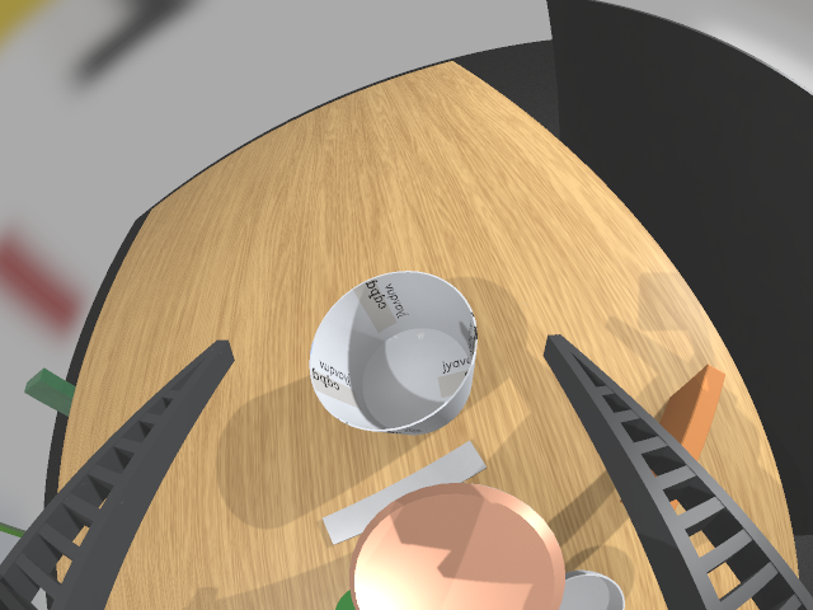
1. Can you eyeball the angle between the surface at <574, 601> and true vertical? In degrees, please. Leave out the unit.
90
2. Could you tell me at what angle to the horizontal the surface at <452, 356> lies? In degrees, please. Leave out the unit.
0
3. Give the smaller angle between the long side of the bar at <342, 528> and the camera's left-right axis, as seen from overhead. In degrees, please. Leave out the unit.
27
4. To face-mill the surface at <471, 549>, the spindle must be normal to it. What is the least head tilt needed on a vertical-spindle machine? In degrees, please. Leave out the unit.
0
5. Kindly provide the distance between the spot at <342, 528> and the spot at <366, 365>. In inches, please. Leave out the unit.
5
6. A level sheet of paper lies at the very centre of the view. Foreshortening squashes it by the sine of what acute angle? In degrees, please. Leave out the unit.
52
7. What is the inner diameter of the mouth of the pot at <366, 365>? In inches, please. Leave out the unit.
4
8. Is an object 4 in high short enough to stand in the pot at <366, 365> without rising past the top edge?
No
